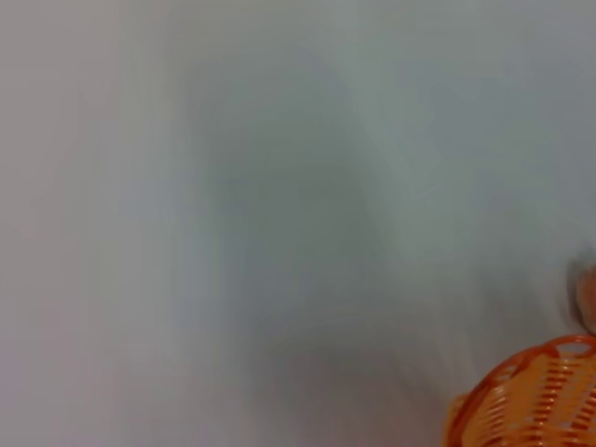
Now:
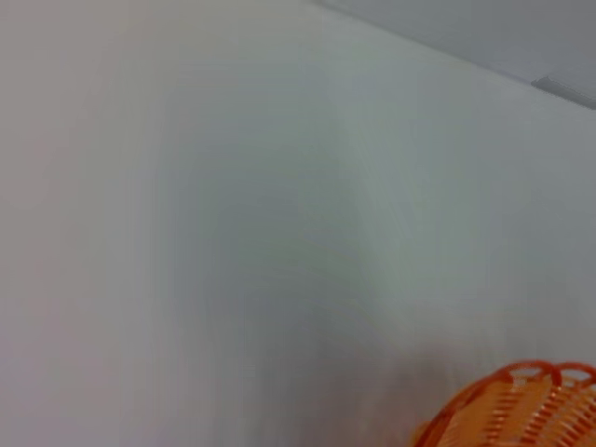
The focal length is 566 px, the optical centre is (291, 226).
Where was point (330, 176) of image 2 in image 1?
[257, 116]
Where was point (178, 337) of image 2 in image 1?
[122, 313]
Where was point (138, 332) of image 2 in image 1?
[81, 317]
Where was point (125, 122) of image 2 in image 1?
[28, 105]
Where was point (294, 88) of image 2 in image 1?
[207, 25]
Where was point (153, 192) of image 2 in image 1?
[70, 174]
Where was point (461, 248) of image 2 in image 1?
[404, 161]
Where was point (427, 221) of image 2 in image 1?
[367, 140]
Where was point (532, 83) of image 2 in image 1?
out of view
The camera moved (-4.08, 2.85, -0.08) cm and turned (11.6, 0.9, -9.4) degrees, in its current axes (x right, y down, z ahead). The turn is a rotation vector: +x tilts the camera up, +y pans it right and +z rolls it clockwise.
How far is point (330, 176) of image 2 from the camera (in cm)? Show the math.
Same point in image 1: (257, 116)
Lens distortion: small
With the camera's turn undone = (257, 116) rotated by (-11.6, -0.9, 9.4) degrees = (258, 227)
Parallax in x = 258 - 330 = -72 px
Pixels from centre = 258 - 291 = -33 px
Depth = (focal length * move right - pixels from centre * move ahead) / parallax = (566 * (-4.08) - (-33) * (-0.08)) / (-72) = (-2309.28 - 2.64) / (-72) = -2311.92 / (-72) = 32.1 cm
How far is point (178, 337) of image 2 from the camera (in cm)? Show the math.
Same point in image 1: (122, 313)
Lens distortion: small
With the camera's turn undone = (122, 313) rotated by (-11.6, -0.9, 9.4) degrees = (81, 404)
Parallax in x = 81 - 178 = -97 px
Pixels from centre = 81 - 291 = -210 px
Depth = (focal length * move right - pixels from centre * move ahead) / parallax = (566 * (-4.08) - (-210) * (-0.08)) / (-97) = (-2309.28 - 16.8) / (-97) = -2326.08 / (-97) = 24.0 cm
